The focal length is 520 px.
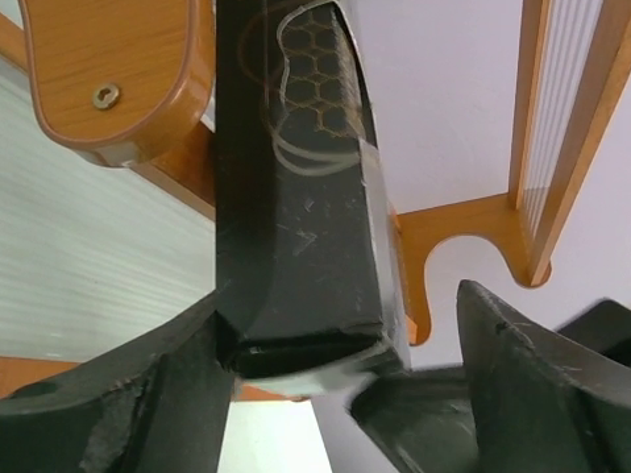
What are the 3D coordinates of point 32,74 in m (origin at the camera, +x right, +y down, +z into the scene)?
(-0.065, -0.037, 0.123)

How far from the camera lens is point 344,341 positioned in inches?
4.40

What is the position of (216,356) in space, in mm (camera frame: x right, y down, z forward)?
(-23, 28, 123)

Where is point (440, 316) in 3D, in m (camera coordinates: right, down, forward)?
(0.167, 0.107, 0.676)

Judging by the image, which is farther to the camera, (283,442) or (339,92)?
(283,442)

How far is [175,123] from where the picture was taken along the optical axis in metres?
0.11

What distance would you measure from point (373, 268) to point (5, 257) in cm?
21.6

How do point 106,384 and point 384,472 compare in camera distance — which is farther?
point 384,472

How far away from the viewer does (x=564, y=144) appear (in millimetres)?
266

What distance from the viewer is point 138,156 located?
0.390 feet

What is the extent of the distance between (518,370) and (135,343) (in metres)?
0.07

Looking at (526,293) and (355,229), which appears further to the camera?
(526,293)

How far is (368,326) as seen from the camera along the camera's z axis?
0.11 metres

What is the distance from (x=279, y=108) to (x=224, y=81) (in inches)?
0.71

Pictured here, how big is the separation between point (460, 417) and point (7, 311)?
0.721 ft

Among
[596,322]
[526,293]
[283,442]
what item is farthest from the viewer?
[526,293]

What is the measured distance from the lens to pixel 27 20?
0.13 metres

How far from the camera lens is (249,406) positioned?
490 millimetres

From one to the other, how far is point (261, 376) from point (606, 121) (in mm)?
184

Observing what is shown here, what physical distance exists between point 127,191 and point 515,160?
1.085 feet

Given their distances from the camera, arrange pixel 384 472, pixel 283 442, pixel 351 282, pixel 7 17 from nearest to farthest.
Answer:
pixel 351 282, pixel 7 17, pixel 283 442, pixel 384 472

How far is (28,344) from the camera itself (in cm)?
26.1

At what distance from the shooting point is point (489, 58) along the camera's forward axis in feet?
1.85
